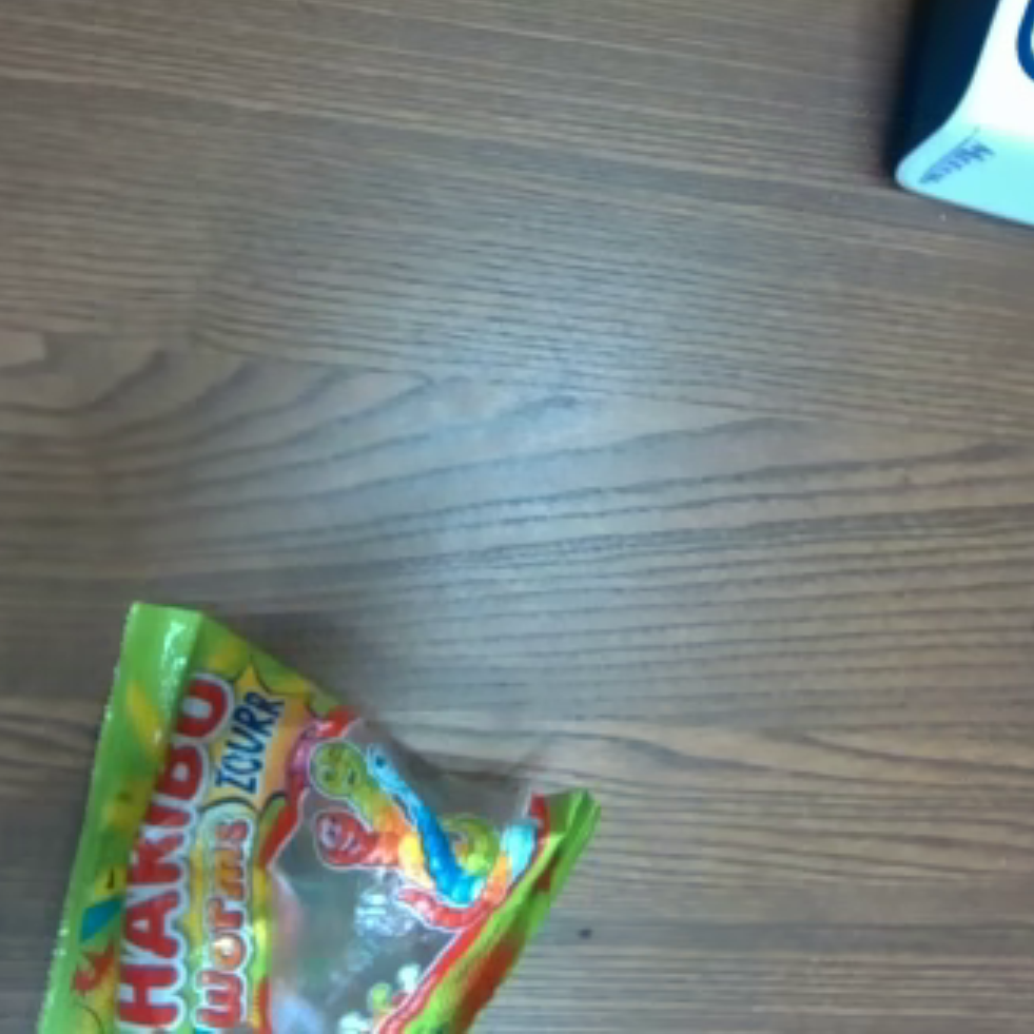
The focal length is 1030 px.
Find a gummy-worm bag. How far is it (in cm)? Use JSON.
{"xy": [314, 893], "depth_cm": 31.9}
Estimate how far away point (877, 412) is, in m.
0.406
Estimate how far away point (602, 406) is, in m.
0.385
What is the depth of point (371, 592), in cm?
36.6
